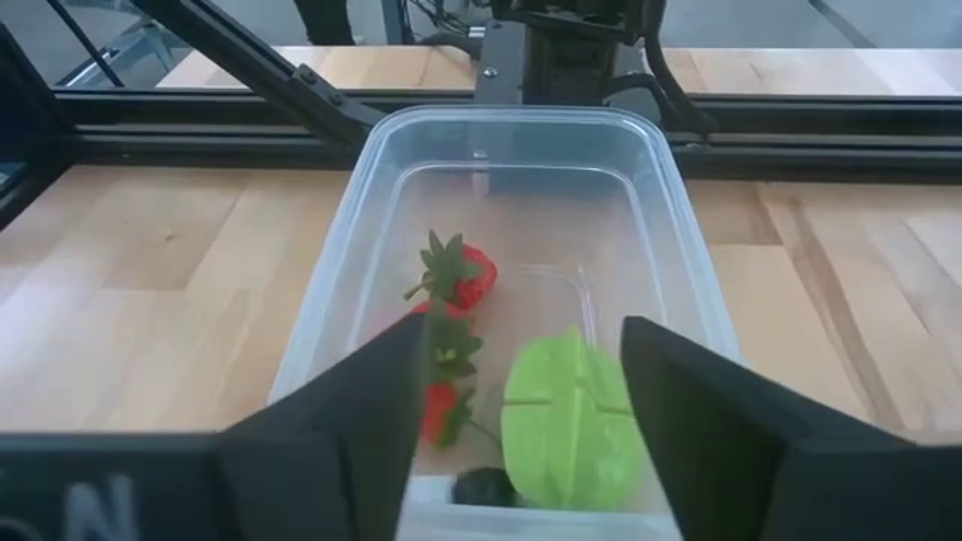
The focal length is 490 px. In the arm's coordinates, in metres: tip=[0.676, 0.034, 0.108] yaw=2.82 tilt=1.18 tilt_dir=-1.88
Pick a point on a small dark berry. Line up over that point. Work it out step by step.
Small dark berry: at (484, 484)
Going straight down, the gripper lands at: (520, 455)
Error right in the picture ≈ -0.012 m
Error up in the picture ≈ 0.007 m, ignoring height (the point only appears below the landing spot because of the viewpoint)
Picture right, in the arm's axes = (cos(yaw), sin(yaw)) = (cos(2.82), sin(2.82)) = (-0.949, 0.316)
Picture up, in the arm's axes = (-sin(yaw), cos(yaw)) = (-0.316, -0.949)
Move = error right × picture right + error up × picture up = -0.012 × (-0.949, 0.316) + 0.007 × (-0.316, -0.949) = (0.009, -0.010) m
Goal = tip + move = (0.676, 0.034) + (0.009, -0.010) = (0.685, 0.024) m
Distance to move = √(0.009² + (-0.010)²) = 0.013 m
Lined up to begin with (within 0.02 m)? 0.013 < 0.02, so yes
